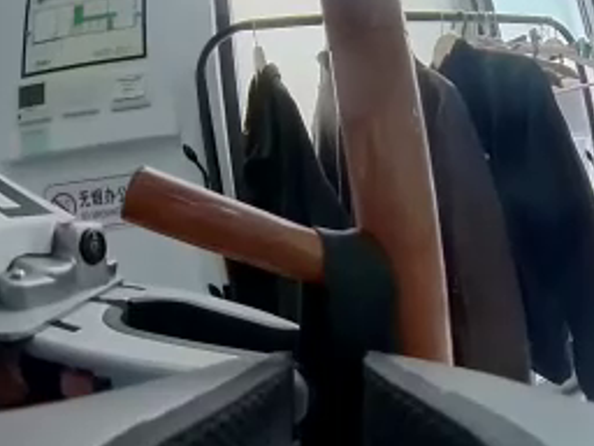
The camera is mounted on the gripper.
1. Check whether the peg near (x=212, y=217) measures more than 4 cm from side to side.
No.
